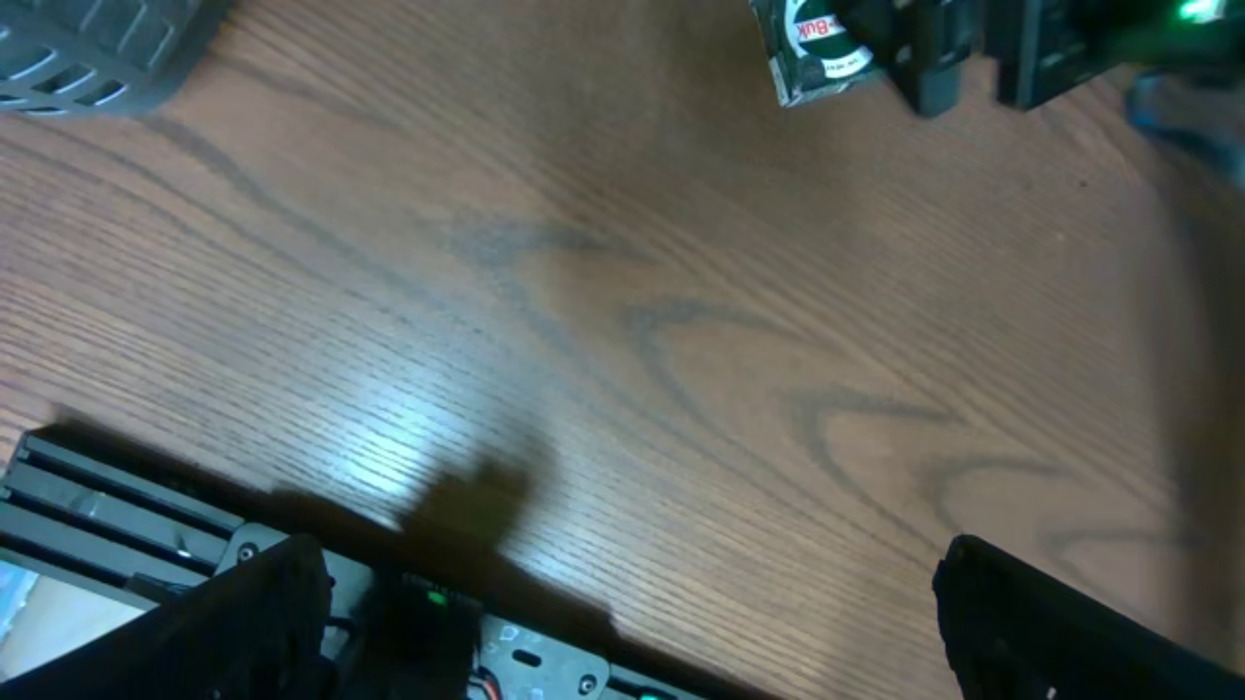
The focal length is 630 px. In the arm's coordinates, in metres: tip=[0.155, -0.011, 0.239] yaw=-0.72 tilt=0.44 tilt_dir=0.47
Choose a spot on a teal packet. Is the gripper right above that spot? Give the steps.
Teal packet: at (823, 65)
Where the gripper would land: (544, 388)
Gap right in the image ≈ 0.142 m
Gap up in the image ≈ 0.170 m
Image right, in the arm's axes = (cos(yaw), sin(yaw)) = (cos(-0.72), sin(-0.72)) = (0.752, -0.659)
Image up, in the arm's axes = (-sin(yaw), cos(yaw)) = (0.659, 0.752)
Move = gap right × image right + gap up × image up = 0.142 × (0.752, -0.659) + 0.170 × (0.659, 0.752) = (0.219, 0.034) m
New position = tip + move = (0.155, -0.011) + (0.219, 0.034) = (0.374, 0.023) m
Distance to move = √(0.219² + 0.034²) = 0.222 m
Lined up (within 0.02 m)? 0.222 ≥ 0.02, so no
